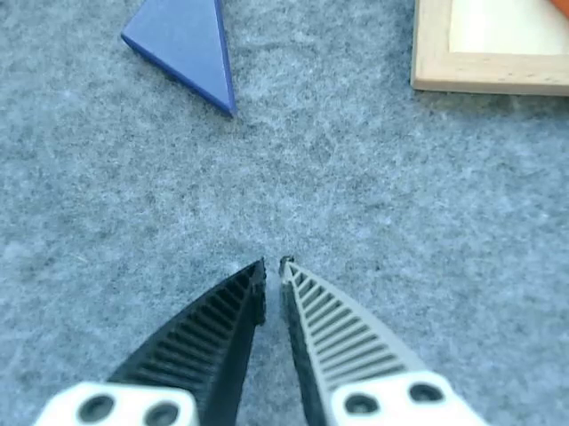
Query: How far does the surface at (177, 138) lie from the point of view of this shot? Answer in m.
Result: I'd estimate 0.138m.
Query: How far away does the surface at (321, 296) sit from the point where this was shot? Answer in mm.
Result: About 106mm.
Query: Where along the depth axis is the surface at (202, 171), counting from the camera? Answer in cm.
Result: It's roughly 13.7cm from the lens.
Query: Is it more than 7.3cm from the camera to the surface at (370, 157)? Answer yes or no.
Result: Yes.
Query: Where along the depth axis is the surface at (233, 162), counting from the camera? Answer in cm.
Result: Depth: 13.6cm.
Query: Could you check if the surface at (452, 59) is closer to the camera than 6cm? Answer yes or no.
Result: No.
